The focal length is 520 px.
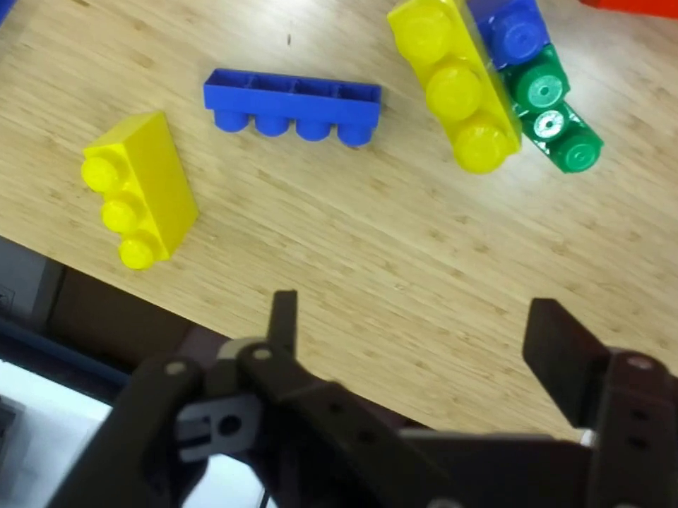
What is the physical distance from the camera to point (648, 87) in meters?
0.37

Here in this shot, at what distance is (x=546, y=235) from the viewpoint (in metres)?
0.44

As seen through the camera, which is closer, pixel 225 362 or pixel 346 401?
pixel 346 401

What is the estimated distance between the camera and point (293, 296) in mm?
154

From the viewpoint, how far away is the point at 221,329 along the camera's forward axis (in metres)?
0.56

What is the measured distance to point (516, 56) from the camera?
10.83 inches

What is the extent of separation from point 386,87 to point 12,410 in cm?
57.6

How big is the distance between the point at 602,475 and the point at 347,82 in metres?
0.35

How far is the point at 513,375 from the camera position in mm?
542

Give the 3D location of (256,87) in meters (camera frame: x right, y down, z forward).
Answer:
(-0.063, -0.127, 0.392)

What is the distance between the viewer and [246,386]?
111 mm

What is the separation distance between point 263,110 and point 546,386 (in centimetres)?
29.7

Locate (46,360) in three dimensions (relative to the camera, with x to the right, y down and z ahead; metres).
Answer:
(-0.337, 0.123, 0.587)

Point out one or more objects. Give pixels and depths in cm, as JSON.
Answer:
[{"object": "yellow brick", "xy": [458, 85], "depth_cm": 25.4}, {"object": "yellow block", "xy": [157, 190], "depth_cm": 40.0}]

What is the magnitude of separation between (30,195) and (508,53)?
0.44 m

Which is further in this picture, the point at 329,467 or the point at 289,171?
the point at 289,171

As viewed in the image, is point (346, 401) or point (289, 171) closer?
point (346, 401)

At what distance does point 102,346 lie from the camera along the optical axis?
0.89 metres
